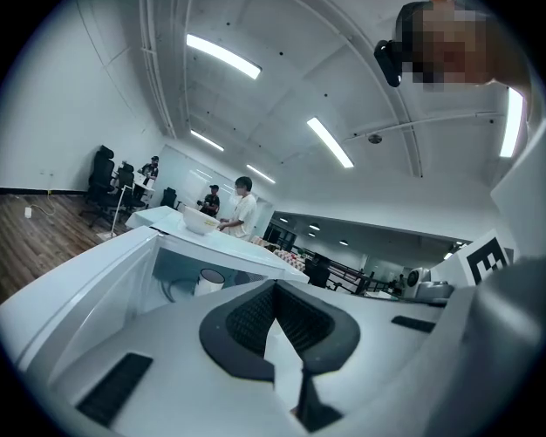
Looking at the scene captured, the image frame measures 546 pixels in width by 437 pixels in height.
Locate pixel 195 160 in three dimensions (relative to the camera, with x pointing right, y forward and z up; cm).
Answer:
(-296.2, 440.3, 223.6)

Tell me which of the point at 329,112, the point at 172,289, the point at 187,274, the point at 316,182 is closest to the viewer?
the point at 172,289

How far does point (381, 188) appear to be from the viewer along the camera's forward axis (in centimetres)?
259.5

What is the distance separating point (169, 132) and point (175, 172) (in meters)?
1.57

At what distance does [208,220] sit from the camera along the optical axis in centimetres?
29.5

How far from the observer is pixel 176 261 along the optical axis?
39.7 cm

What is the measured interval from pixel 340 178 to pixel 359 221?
5.060 feet

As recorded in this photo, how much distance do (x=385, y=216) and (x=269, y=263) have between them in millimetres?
3177

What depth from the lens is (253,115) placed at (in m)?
3.15

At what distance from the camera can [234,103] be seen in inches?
113.40

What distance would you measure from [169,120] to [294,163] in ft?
14.53

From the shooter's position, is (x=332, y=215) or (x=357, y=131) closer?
(x=357, y=131)

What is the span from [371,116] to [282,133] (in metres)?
2.40

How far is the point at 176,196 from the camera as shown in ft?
13.37

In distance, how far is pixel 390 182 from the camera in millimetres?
2447

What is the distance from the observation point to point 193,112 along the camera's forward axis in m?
3.46

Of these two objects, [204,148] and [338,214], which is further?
[204,148]

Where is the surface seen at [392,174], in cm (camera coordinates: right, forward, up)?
(288.4, 245.0, 107.7)

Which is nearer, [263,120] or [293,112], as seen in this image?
[293,112]

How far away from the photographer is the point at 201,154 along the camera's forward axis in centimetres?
452.8

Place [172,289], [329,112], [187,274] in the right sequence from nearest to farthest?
[172,289] → [187,274] → [329,112]

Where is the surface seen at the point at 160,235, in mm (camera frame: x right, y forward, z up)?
(-205, 199, -32)

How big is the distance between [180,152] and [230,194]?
2621mm
